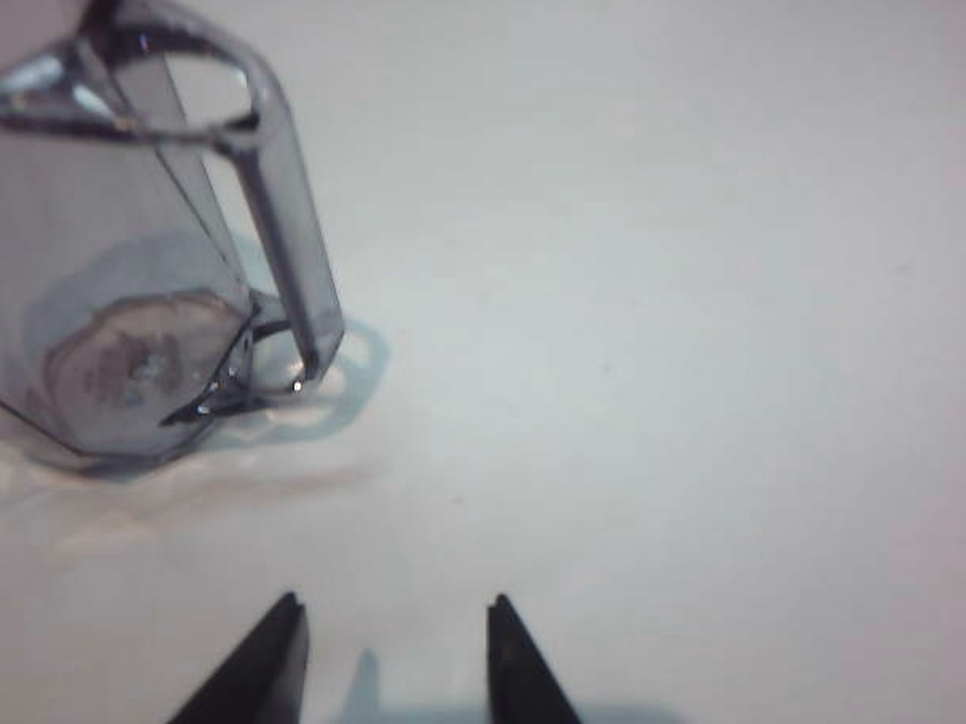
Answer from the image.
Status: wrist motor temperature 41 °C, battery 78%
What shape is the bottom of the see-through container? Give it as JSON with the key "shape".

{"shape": "many-sided polygon"}

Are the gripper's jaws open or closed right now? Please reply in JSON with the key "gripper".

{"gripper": "open"}

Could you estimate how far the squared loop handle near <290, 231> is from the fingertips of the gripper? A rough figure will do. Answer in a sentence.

The separation between the fingertips and the squared loop handle near <290, 231> measures 7cm.

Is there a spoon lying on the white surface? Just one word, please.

No

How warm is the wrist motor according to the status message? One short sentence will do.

The wrist motor is at 41 °C.

